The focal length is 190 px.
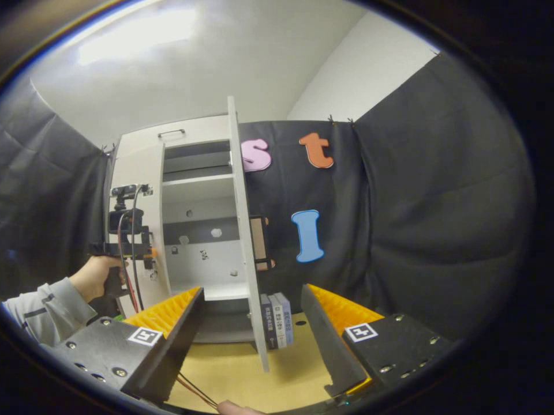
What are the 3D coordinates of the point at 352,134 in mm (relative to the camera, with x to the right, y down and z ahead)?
(538, -573, 1121)

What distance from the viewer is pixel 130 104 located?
4.441 ft

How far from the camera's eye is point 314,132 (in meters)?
1.123

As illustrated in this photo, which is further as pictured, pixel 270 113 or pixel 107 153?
pixel 270 113

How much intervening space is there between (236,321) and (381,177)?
1133mm

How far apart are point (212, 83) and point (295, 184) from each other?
1.784 m

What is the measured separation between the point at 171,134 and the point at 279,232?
0.755 metres

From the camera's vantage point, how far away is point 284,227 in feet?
3.255

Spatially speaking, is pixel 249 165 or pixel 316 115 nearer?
pixel 249 165

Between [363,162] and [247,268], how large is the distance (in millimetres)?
1070

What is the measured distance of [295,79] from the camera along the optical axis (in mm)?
1810

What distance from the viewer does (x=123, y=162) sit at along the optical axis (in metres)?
0.520

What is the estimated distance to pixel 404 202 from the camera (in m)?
0.782

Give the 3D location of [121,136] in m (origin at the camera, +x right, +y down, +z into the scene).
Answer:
(-0.674, -0.377, 0.546)

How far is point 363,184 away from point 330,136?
423 millimetres

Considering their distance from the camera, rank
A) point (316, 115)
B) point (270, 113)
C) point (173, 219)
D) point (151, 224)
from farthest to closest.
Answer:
1. point (270, 113)
2. point (316, 115)
3. point (173, 219)
4. point (151, 224)

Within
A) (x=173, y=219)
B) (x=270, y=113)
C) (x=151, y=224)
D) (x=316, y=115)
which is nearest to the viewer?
(x=151, y=224)

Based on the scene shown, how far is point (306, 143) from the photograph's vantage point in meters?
1.093

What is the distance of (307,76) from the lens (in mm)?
1751

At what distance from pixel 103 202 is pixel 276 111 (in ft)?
8.359

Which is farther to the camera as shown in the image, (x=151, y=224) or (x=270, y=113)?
(x=270, y=113)

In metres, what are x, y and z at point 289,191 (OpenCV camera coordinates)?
(0.070, -0.104, 1.027)

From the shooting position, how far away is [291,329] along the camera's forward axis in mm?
608
